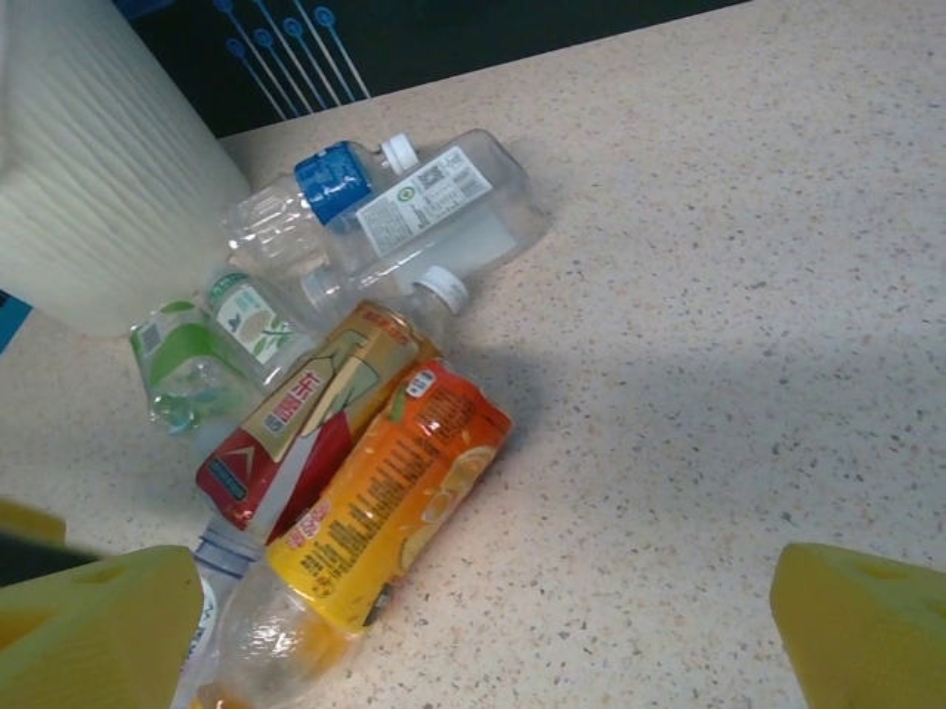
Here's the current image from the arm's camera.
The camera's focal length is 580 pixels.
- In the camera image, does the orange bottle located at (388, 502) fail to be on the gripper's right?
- yes
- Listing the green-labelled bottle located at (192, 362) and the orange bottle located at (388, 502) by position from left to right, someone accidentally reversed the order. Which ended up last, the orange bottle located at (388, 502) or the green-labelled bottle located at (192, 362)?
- the green-labelled bottle
